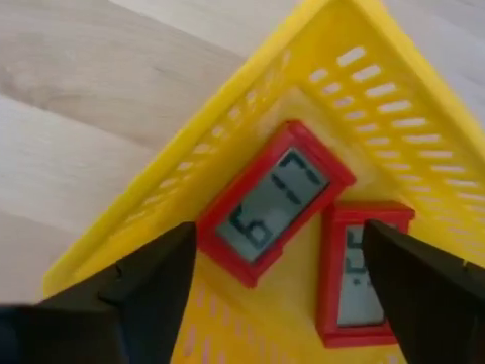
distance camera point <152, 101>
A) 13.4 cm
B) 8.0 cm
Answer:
A
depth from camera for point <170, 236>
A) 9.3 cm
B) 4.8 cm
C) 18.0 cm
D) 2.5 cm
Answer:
A
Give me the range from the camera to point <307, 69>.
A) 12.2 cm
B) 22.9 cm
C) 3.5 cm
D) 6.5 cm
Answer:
A
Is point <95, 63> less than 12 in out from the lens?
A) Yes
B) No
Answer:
A
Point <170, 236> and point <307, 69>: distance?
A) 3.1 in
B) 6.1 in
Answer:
A
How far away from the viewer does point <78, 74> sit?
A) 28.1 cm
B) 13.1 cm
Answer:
B
